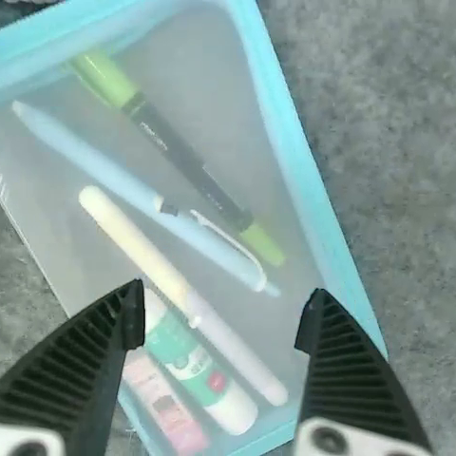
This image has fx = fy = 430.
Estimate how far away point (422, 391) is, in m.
0.226
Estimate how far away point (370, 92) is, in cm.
19.7
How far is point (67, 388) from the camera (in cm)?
9.0
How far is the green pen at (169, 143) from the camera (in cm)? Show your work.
Actual size ~ 13.0 cm
Endpoints: (80, 54), (284, 258)
Size in the image = sqrt((284 - 80)**2 + (258 - 54)**2) = 288 px
Distance = focal length * actual size / size in the image = 430 * 13.0 / 288 = 19.4 cm
